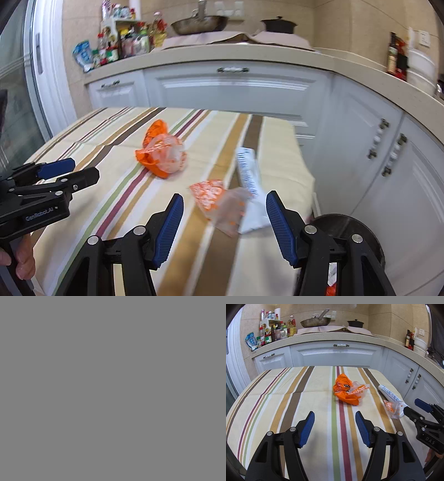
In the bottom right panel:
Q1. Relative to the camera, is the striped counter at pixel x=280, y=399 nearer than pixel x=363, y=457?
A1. no

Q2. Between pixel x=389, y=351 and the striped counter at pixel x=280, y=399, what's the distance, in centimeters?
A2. 81.6

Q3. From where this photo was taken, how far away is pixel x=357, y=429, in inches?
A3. 6.7

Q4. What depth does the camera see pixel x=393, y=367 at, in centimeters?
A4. 55.9

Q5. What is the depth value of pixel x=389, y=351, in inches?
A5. 21.9

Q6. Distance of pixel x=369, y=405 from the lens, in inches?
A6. 8.8

